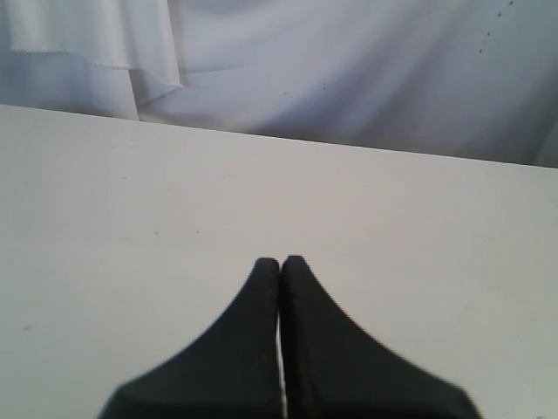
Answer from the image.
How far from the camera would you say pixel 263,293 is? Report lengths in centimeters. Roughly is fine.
about 9 centimeters
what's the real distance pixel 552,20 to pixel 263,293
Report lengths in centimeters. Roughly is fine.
about 88 centimeters
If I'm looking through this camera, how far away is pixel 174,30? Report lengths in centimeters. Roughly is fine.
about 80 centimeters
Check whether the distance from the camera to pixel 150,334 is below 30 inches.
yep
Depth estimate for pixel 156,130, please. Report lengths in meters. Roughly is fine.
about 0.69 meters
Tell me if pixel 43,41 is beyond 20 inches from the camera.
yep
